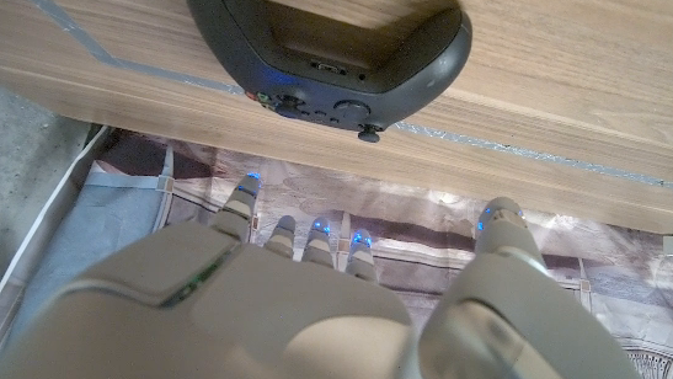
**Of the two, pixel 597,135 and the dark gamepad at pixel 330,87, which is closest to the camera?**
The dark gamepad at pixel 330,87

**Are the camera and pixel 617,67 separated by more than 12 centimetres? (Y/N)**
Y

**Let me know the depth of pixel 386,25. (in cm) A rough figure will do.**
17 centimetres

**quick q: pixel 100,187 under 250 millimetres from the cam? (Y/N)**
N

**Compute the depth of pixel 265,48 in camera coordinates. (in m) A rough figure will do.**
0.15 metres

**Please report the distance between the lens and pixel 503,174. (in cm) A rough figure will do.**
41 centimetres

